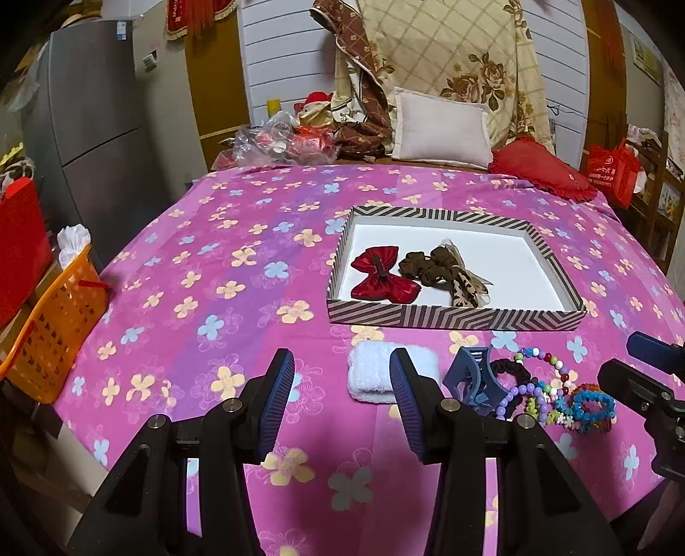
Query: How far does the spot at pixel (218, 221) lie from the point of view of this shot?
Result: Approximately 20.7in.
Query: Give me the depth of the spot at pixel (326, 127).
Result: Maybe 36.0in.
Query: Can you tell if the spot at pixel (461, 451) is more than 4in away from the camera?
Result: No.
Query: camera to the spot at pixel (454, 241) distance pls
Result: I'd estimate 15.7in.
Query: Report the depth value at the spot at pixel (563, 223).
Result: 17.9in from the camera.
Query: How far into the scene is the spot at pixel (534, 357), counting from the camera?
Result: 9.1in from the camera.
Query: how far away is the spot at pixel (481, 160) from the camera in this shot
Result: 31.9in.
